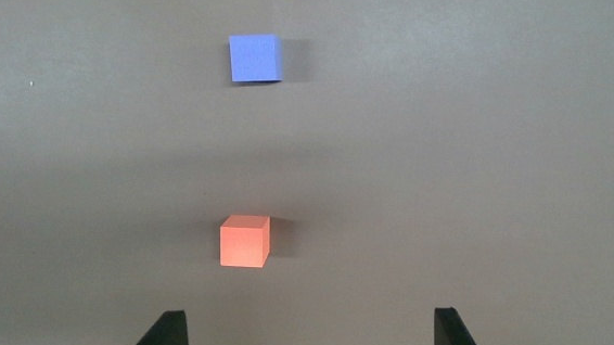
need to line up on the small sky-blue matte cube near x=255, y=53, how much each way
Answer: left by 3.8 inches / up by 6.2 inches
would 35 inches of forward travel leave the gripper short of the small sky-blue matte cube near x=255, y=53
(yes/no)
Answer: no
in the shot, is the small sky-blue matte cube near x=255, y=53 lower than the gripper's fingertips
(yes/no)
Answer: no
